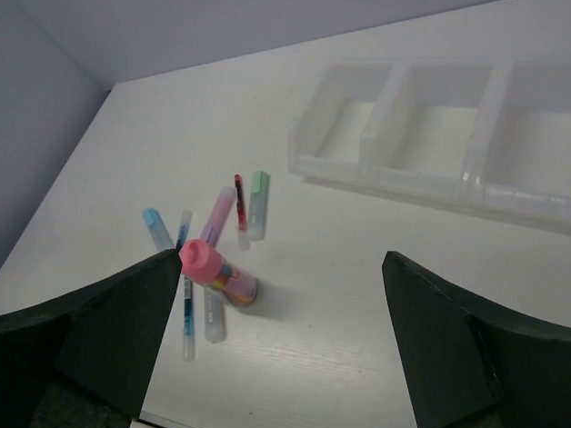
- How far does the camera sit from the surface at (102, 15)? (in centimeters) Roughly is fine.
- 79 cm
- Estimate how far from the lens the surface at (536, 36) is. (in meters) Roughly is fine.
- 0.50 m
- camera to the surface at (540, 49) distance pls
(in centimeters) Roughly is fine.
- 49 cm
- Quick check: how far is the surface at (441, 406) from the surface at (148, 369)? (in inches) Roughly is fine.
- 4 in
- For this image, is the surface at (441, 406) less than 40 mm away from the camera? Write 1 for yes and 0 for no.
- 0
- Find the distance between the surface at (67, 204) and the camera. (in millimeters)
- 762 mm
